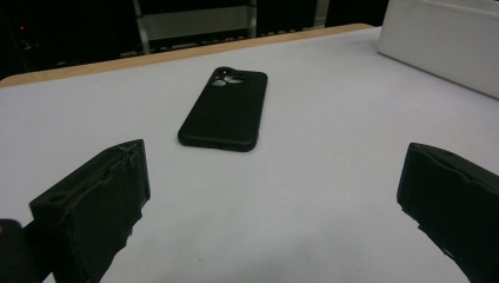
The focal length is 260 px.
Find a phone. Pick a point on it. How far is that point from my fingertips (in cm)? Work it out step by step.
Where the fingertips would meet: pixel (271, 158), depth ≈ 11.4 cm
Phone: pixel (220, 126), depth ≈ 25.8 cm
Ahead = object depth − fingertip depth = 25.8 − 11.4 = 14.4 cm
Right of the fingertips ≈ -3.9 cm
Down from the fingertips ≈ -2.3 cm
Distance = √(ahead² + right² + down²) = √(14.4² + (-3.9)² + (-2.3)²) = 15.1 cm
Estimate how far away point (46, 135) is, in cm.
25.6
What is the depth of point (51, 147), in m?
0.242
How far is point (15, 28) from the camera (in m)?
1.473
